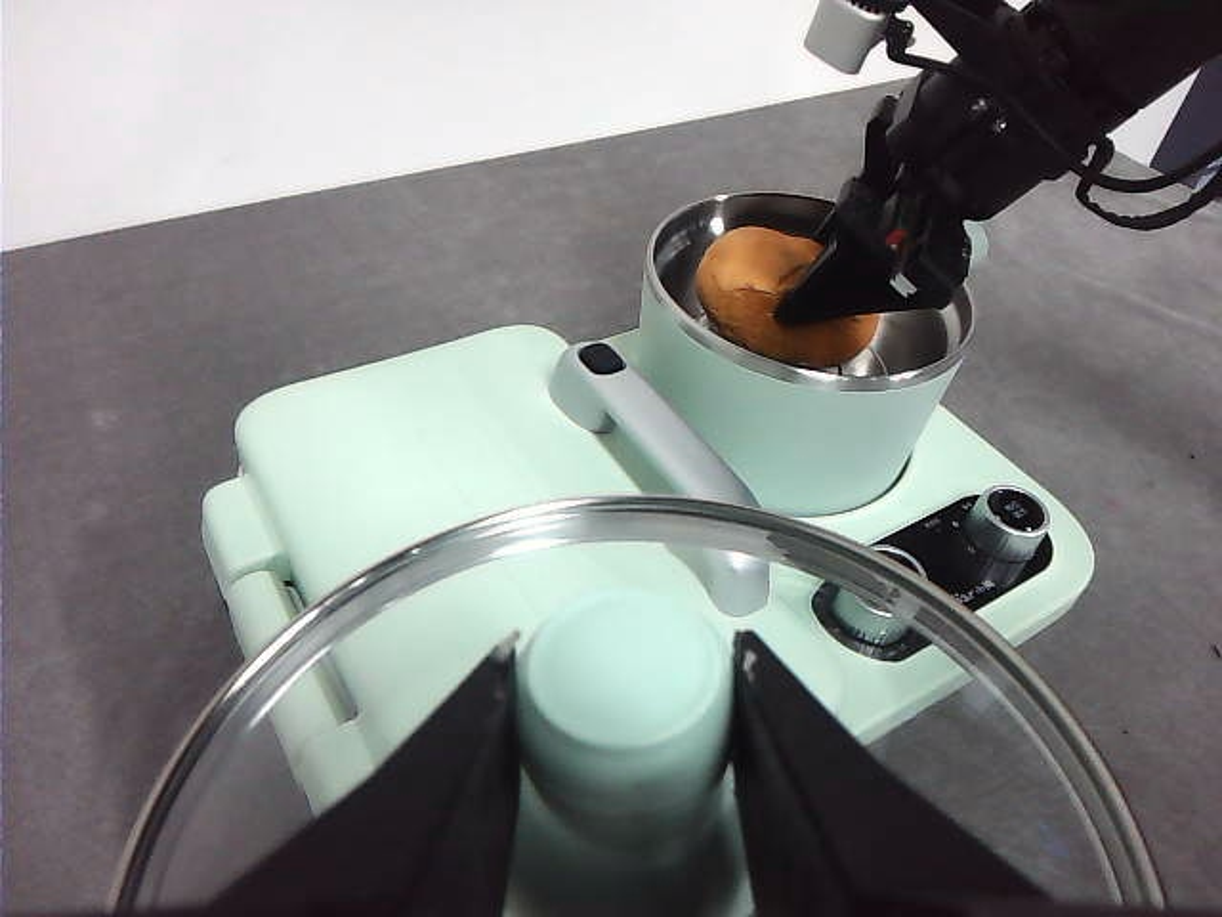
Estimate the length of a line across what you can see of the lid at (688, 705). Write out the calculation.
Physical size ≈ 15.2 cm
Opposite edges: (212, 701), (1064, 709)
Size in the image = sqrt((1064 - 212)^2 + (709 - 701)^2) = 852 px
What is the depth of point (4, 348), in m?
0.521
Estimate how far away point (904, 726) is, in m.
0.379
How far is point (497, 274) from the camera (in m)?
0.630
